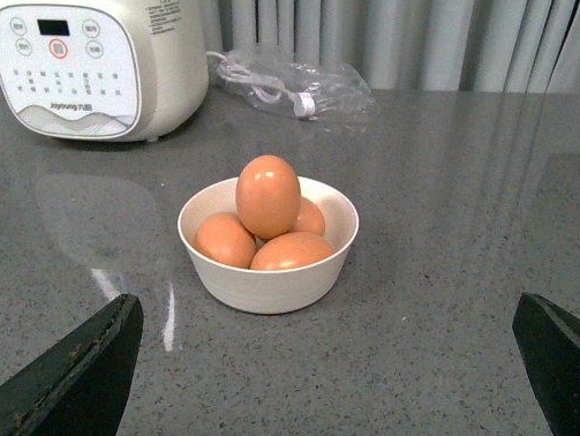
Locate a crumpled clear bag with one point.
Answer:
[293,83]

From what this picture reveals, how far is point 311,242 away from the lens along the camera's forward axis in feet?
0.943

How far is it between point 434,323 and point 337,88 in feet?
1.224

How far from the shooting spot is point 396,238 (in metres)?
0.368

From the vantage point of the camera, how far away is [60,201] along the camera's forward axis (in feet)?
1.345

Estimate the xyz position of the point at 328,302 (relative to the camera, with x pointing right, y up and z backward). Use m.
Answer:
(0.025, -0.055, -0.302)

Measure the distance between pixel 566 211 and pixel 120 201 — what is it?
39.8cm

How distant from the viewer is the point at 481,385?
0.819ft

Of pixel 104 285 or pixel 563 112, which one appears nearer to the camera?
pixel 104 285

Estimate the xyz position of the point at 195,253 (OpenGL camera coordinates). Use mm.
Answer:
(-56, -21, -272)

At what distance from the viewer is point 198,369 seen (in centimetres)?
25.6

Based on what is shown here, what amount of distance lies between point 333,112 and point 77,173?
0.311m

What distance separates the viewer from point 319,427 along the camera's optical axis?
0.228 meters

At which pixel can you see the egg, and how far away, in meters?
(268, 197), 0.286 meters

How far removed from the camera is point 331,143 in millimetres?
532

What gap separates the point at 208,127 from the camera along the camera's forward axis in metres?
0.569

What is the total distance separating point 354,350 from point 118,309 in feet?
0.663

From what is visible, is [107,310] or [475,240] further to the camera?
[475,240]

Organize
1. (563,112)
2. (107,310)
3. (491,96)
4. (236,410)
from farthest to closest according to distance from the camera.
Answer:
(491,96) > (563,112) > (236,410) > (107,310)
